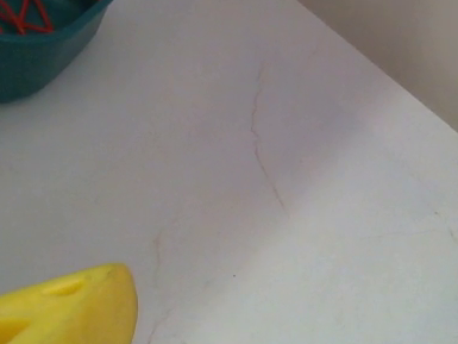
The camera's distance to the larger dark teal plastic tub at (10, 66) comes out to 0.258 m.
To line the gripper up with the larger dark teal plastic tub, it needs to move 0.163 m left.
